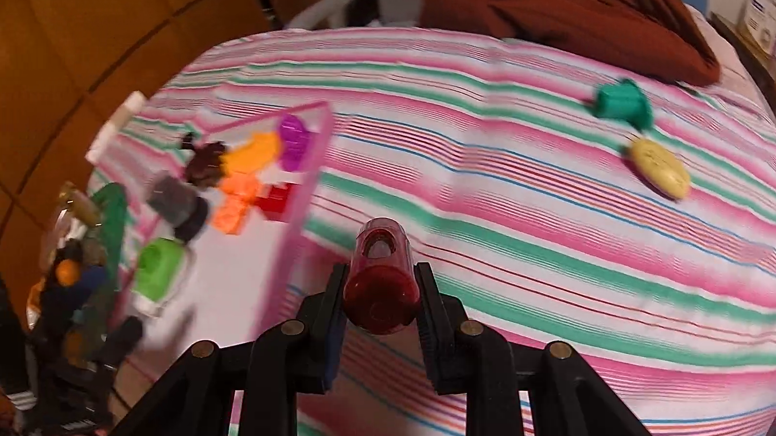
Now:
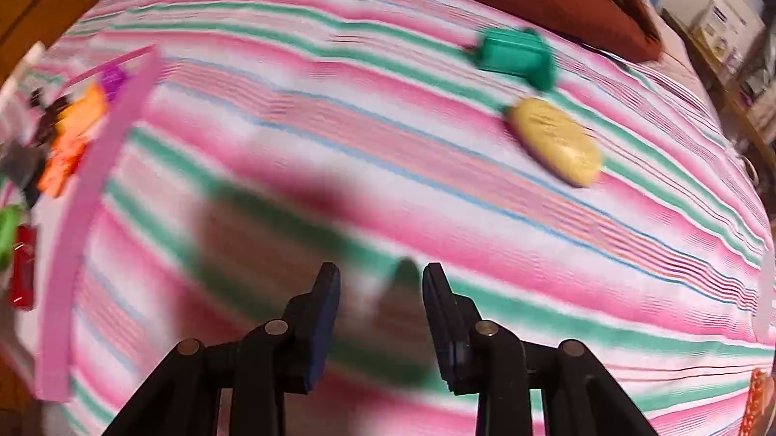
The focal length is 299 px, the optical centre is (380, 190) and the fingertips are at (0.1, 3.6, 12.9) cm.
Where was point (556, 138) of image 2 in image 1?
[660, 166]
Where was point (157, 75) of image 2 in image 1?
[332, 127]
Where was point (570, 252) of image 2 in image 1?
[678, 247]
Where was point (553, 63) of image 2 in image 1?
[648, 106]
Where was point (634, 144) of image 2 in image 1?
[710, 160]
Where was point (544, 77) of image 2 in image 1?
[644, 119]
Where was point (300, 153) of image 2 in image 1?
[500, 194]
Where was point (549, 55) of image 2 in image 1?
[645, 100]
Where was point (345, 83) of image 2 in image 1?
[511, 137]
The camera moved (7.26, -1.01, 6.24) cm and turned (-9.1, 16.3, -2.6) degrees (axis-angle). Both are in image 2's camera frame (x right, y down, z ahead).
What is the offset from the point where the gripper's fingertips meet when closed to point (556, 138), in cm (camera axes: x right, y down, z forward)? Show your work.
In image 1: (660, 166)
Lens distortion: too large to triangulate
Depth ≈ 16.3 cm
Right of the camera ≈ 11.1 cm
Down from the camera ≈ -3.3 cm
Offset = (right, down, depth) - fingertips = (11.1, -3.3, 16.3) - (0.1, 3.6, 12.9) = (11.0, -6.9, 3.4) cm
Between the fingers? no
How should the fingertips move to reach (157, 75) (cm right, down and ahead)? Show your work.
In image 1: (332, 127)
Lens distortion: too large to triangulate
Depth ≈ 20.0 cm
Right of the camera ≈ -20.2 cm
Down from the camera ≈ -10.5 cm
Offset = (right, down, depth) - fingertips = (-20.2, -10.5, 20.0) - (0.1, 3.6, 12.9) = (-20.3, -14.1, 7.1) cm
Between the fingers? no
